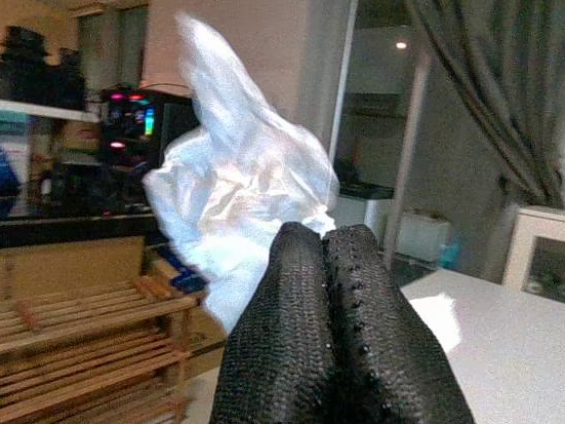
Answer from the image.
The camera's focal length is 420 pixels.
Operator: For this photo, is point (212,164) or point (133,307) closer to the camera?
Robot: Should be point (212,164).
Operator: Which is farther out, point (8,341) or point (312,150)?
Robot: My answer is point (8,341).
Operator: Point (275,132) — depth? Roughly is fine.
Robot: Close to 134 mm.
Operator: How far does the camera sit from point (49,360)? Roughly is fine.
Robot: The depth is 1078 mm.
